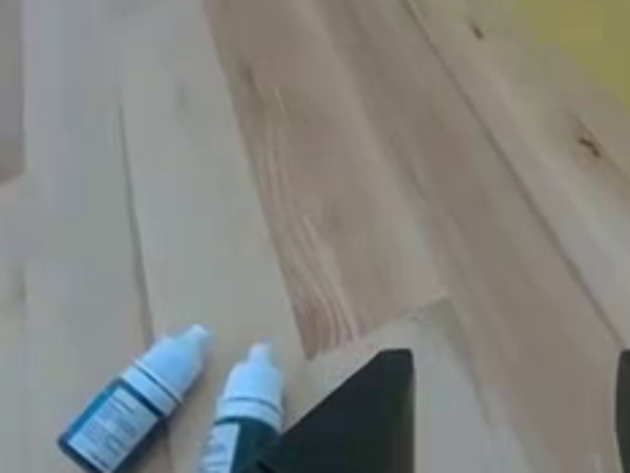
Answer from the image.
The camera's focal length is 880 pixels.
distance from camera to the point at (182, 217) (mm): 311
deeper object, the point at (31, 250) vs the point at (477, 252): point at (31, 250)
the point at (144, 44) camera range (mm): 393
